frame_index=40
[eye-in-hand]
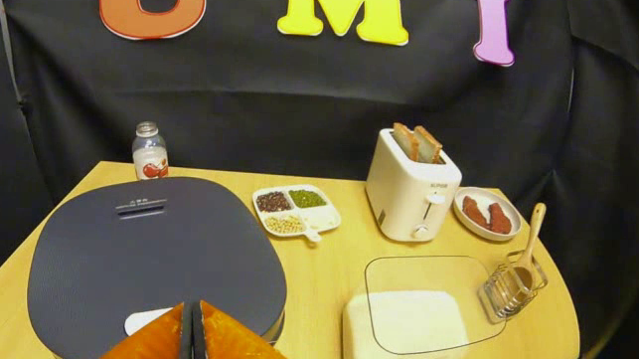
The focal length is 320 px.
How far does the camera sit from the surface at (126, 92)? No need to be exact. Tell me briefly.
I'd say 638 millimetres.

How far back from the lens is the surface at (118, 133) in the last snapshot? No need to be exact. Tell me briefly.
Roughly 683 millimetres.

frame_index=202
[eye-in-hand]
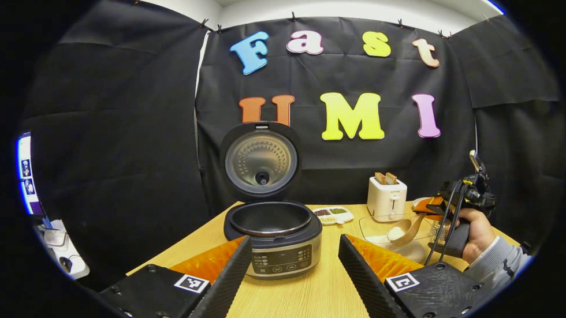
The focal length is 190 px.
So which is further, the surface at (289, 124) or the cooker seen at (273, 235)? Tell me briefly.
The surface at (289, 124) lies farther out.

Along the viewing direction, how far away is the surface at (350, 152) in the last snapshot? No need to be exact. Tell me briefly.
Its depth is about 877 millimetres.

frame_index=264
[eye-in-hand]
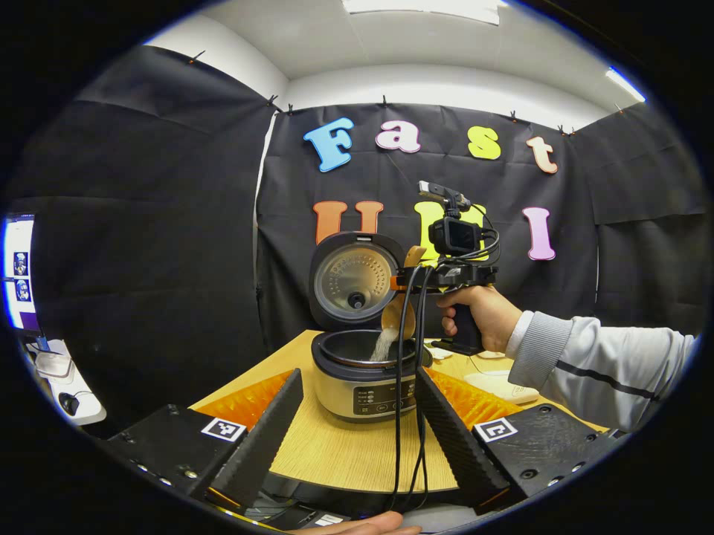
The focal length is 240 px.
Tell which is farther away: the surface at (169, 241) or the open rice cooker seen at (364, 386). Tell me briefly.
The surface at (169, 241), I'd say.

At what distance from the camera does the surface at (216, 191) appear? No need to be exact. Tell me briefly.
814 millimetres, roughly.

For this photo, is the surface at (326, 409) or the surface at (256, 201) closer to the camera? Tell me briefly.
The surface at (326, 409) is in front.

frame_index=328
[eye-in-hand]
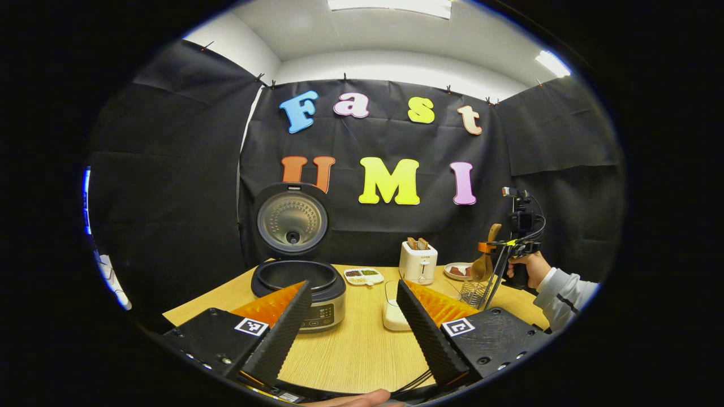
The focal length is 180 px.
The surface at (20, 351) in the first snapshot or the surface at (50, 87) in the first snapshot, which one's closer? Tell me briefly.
The surface at (20, 351) in the first snapshot sits closer.

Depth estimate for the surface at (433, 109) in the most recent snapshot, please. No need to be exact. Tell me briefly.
It's 990 millimetres away.

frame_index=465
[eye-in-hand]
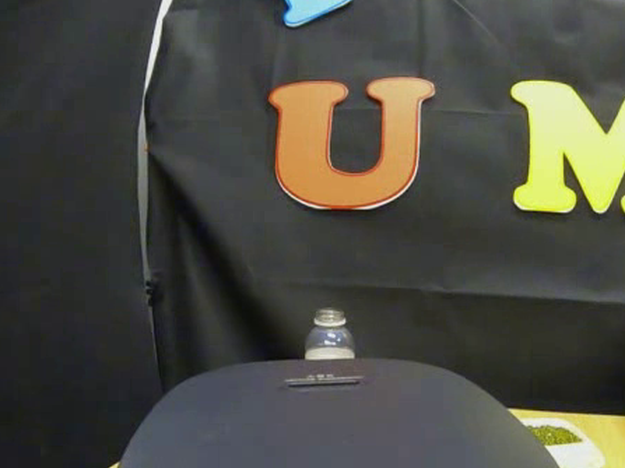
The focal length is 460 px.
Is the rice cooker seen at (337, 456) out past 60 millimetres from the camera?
Yes

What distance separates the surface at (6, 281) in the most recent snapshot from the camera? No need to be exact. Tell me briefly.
It's roughly 668 millimetres from the lens.

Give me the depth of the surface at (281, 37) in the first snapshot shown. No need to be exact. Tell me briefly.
The depth is 652 millimetres.

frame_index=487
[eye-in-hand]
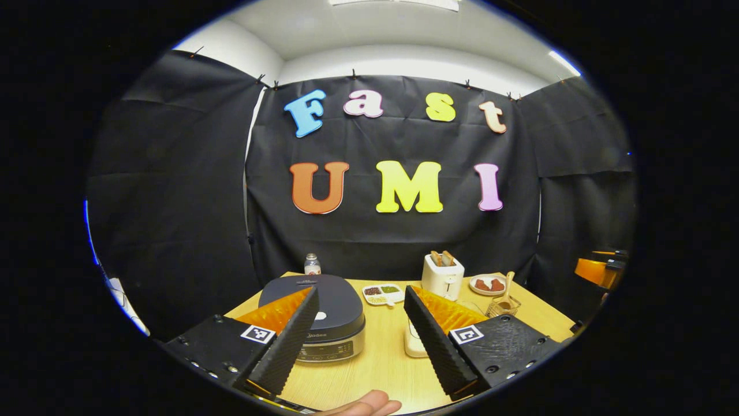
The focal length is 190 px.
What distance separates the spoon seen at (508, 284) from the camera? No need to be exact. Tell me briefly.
It's roughly 361 millimetres from the lens.

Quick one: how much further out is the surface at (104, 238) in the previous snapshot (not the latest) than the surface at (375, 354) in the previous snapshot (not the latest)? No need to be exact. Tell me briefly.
I'd say 127 millimetres.

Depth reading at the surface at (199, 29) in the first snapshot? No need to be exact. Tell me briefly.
That's 607 millimetres.

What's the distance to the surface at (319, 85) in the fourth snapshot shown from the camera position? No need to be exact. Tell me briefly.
About 943 millimetres.

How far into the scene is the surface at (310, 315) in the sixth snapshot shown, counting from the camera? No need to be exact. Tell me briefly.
Roughly 110 millimetres from the viewpoint.

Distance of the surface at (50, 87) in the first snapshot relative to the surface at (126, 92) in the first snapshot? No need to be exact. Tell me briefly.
Somewhere around 236 millimetres.

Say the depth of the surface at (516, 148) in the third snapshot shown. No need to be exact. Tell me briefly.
Somewhere near 868 millimetres.

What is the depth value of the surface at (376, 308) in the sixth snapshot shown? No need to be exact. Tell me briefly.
It's about 539 millimetres away.

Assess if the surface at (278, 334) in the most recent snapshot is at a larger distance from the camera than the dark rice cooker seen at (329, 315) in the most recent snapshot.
No

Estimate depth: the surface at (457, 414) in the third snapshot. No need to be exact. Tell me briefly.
81 millimetres, roughly.

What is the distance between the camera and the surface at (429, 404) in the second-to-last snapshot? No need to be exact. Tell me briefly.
Depth: 193 millimetres.

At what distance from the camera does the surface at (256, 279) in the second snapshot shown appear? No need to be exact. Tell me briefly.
Its depth is about 330 millimetres.

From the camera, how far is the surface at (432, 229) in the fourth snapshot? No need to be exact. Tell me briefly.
Maybe 950 millimetres.

